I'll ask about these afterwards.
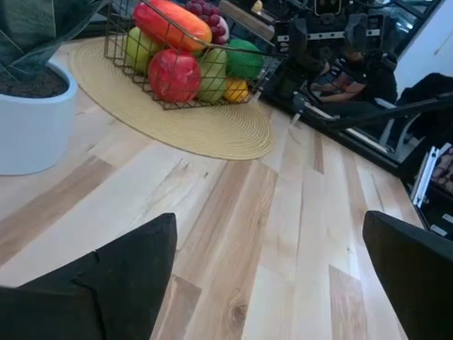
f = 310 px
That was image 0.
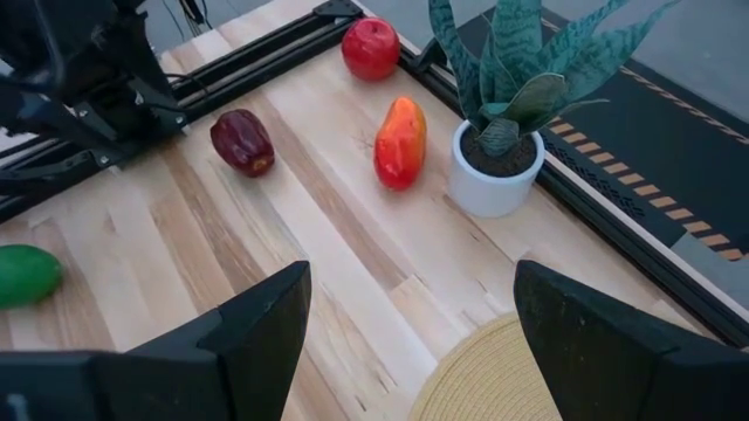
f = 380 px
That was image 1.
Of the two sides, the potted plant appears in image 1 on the right.
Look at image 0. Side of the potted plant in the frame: left.
